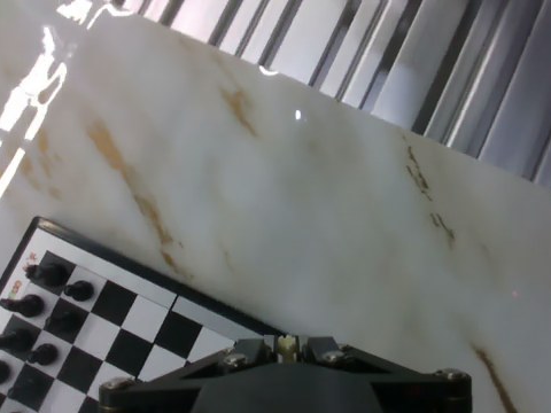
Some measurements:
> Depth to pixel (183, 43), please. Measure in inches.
Approximately 14.8 in
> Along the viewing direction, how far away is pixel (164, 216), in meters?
Approximately 0.356 m
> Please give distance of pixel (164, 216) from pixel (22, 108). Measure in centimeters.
Approximately 13.0 cm
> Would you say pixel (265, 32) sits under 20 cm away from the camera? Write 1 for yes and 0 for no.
0
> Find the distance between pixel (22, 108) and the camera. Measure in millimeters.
Approximately 376 mm
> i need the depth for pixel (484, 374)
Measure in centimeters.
Approximately 32.5 cm
